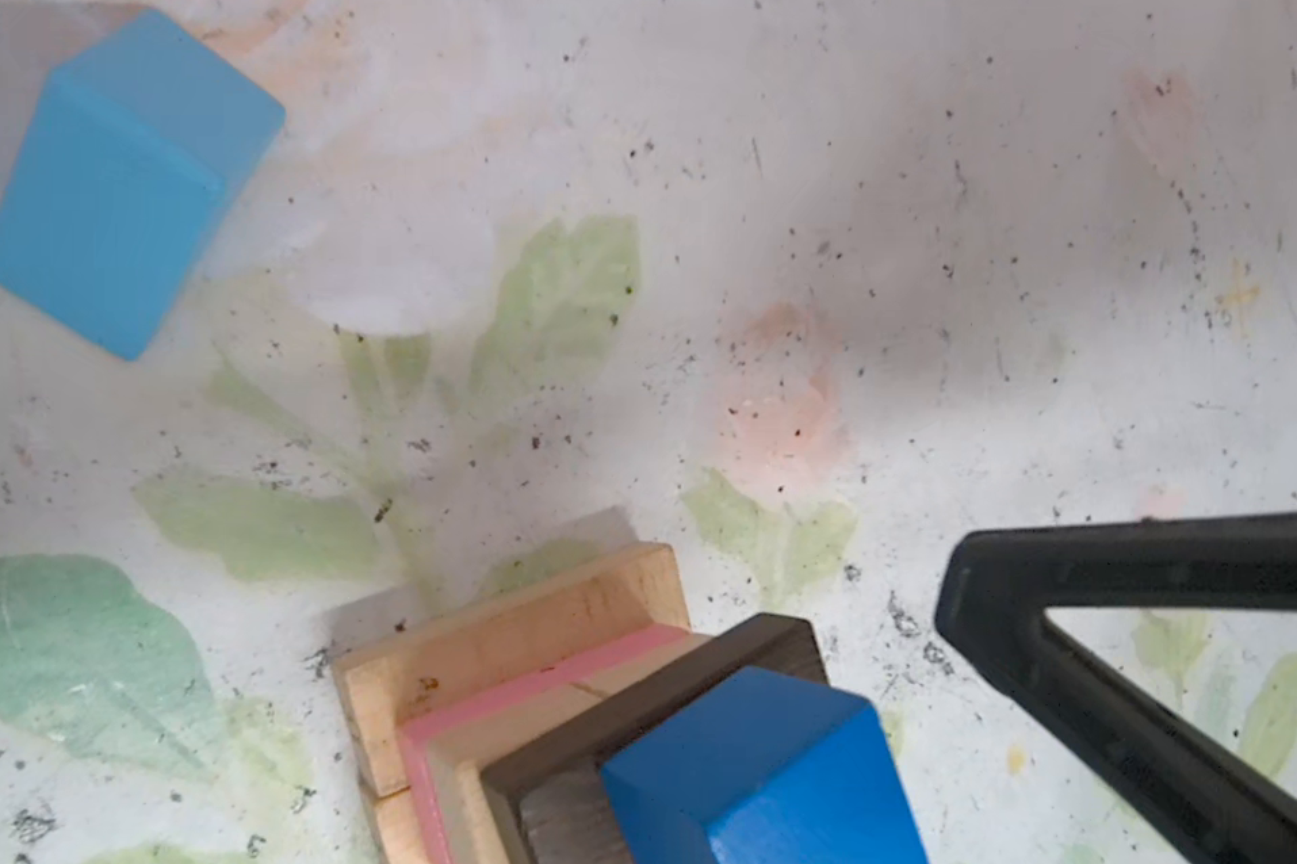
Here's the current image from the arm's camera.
> How long is the light blue block @ 149,133 in reality in centimeters?
5.3 centimetres
